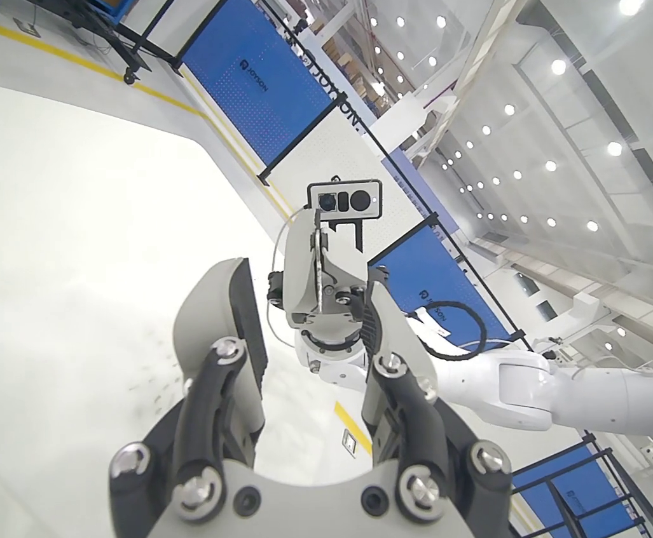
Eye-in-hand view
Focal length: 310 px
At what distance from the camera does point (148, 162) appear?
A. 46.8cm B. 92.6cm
A
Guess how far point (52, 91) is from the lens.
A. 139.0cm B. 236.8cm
A
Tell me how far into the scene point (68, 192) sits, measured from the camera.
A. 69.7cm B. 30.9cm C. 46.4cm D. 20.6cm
B
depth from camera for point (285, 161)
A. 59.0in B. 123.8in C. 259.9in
B
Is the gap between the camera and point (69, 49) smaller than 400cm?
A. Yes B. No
A
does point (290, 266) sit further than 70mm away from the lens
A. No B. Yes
B
